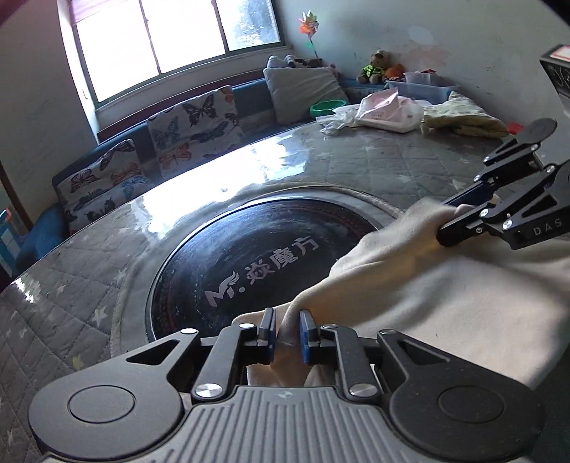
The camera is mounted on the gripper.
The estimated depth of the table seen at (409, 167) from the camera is 0.328 meters.
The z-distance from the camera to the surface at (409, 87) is 1.279 meters.
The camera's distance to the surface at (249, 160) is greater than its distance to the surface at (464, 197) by 0.262 meters.
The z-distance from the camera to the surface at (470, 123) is 0.382 meters.
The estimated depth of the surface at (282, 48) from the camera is 2.244 meters.
